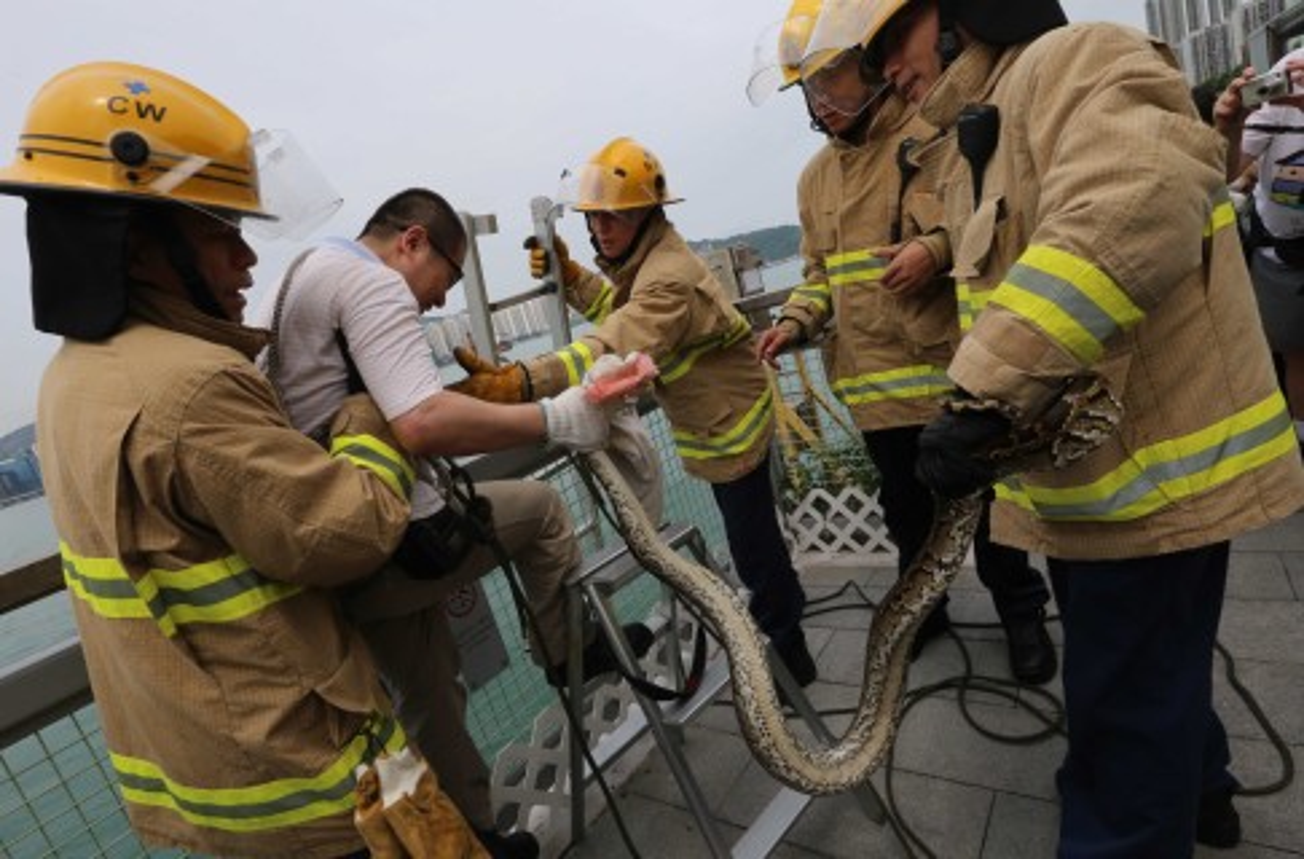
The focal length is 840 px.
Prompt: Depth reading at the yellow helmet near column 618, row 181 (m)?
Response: 2.20

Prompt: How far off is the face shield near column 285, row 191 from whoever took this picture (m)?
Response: 1.41

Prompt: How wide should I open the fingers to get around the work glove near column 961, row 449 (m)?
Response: 0.13

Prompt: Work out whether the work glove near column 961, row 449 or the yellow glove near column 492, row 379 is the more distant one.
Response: yellow glove

